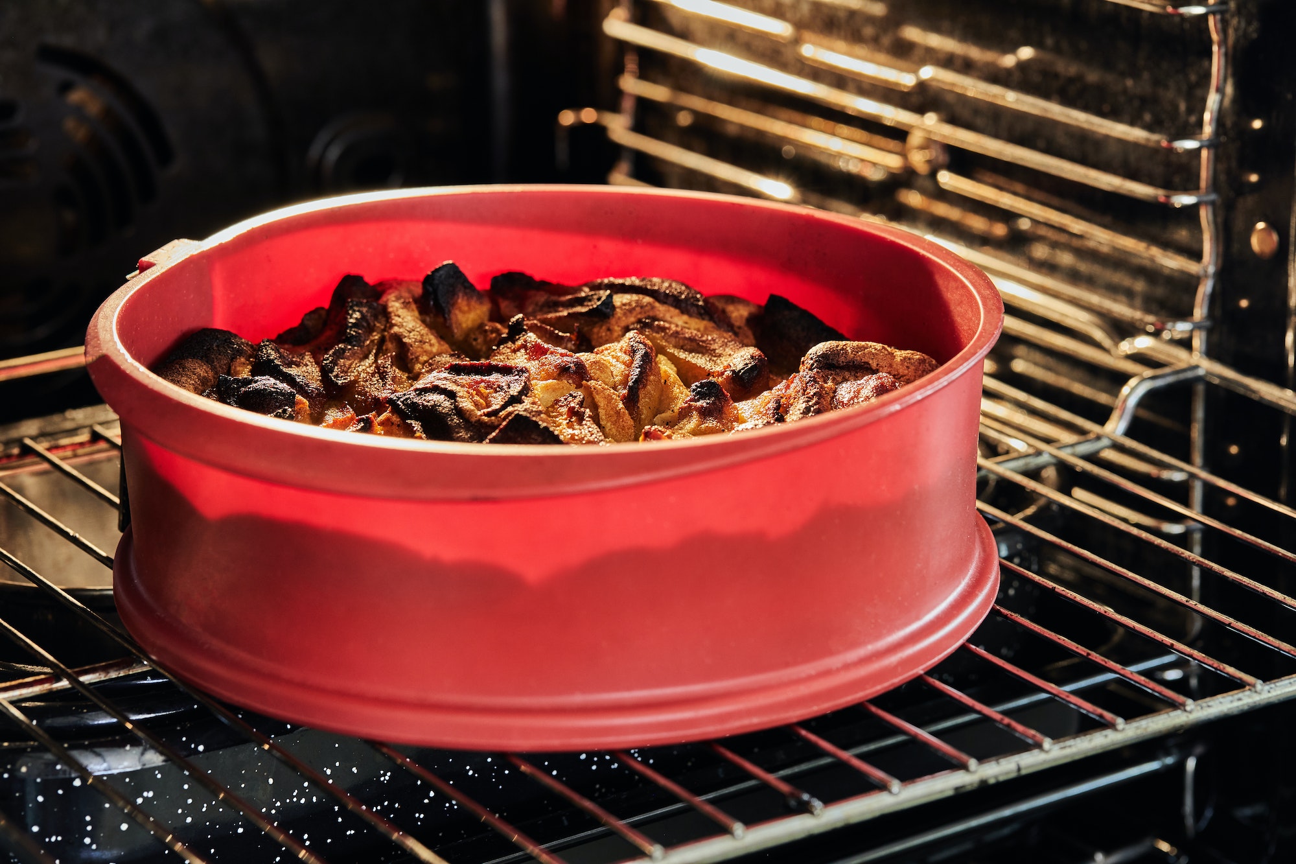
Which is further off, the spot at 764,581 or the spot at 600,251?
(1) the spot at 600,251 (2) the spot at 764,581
(1) the spot at 600,251

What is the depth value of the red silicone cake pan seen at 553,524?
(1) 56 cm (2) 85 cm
(1) 56 cm

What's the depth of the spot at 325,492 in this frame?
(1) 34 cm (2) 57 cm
(2) 57 cm

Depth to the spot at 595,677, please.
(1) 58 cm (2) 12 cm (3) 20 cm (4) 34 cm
(1) 58 cm

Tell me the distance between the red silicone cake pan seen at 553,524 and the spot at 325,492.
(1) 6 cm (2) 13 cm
(1) 6 cm

